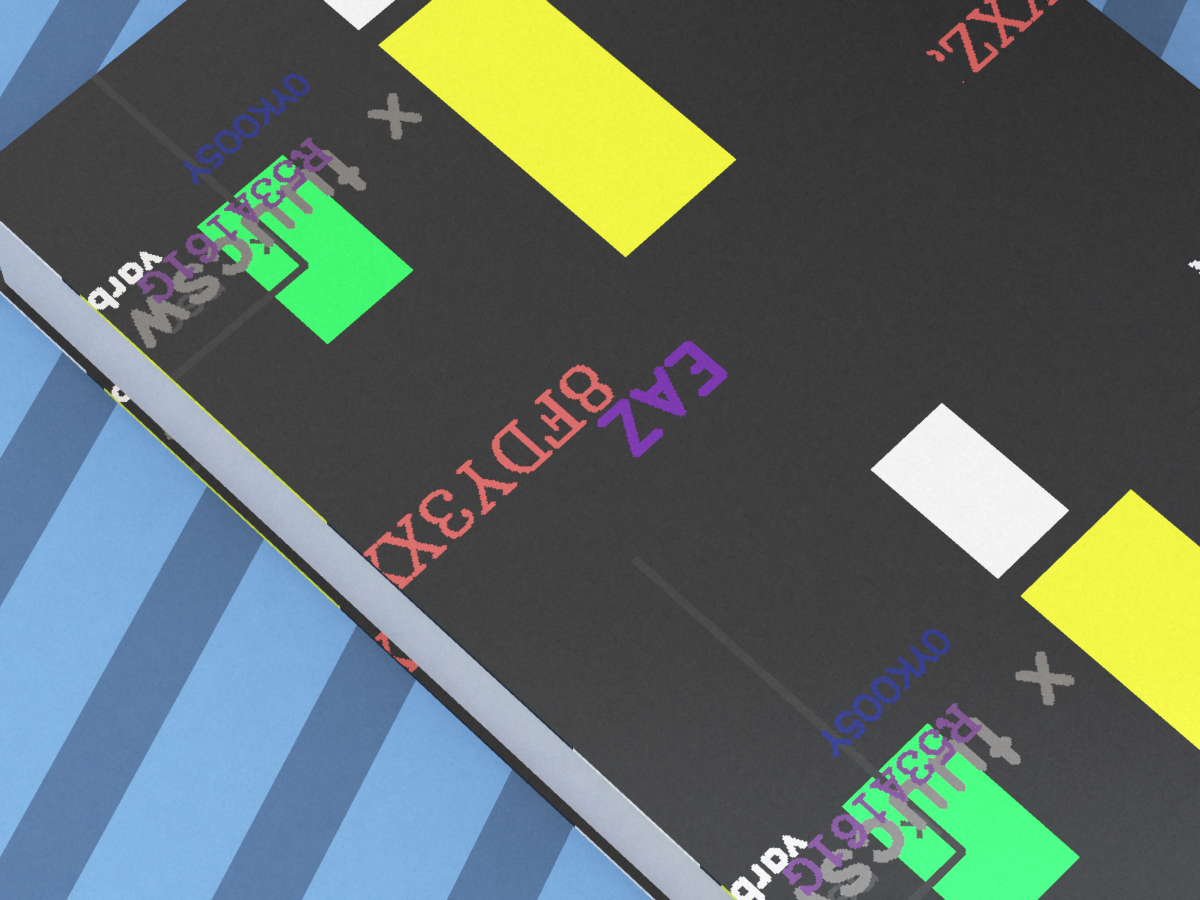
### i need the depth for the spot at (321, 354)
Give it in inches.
approximately 21.7 in

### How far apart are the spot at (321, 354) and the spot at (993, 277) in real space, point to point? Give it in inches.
approximately 3.8 in

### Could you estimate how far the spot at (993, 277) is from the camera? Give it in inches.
approximately 21.9 in

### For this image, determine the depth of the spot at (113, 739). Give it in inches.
approximately 21.9 in

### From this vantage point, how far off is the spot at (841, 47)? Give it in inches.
approximately 22.5 in

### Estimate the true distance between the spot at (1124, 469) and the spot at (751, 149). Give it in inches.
approximately 2.9 in

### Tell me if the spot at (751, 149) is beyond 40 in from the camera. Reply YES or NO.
NO

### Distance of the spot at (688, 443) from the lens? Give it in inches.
approximately 21.4 in

